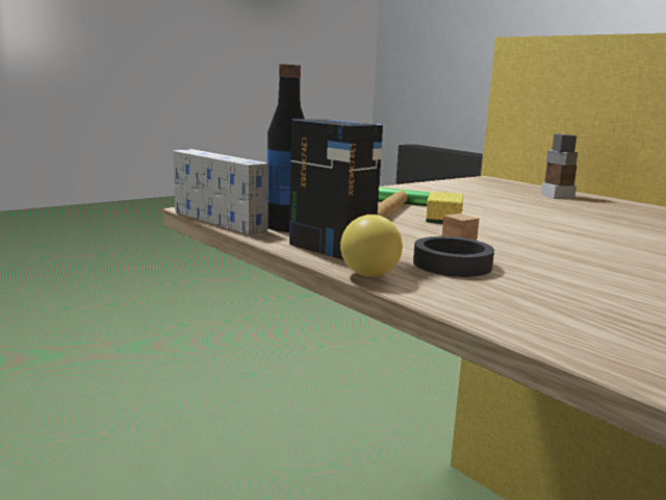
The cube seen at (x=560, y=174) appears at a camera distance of 122.5 cm.
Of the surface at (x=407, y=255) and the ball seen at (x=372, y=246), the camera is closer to the ball seen at (x=372, y=246).
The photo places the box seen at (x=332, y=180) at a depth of 72.1 cm.
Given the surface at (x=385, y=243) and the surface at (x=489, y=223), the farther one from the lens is the surface at (x=489, y=223).
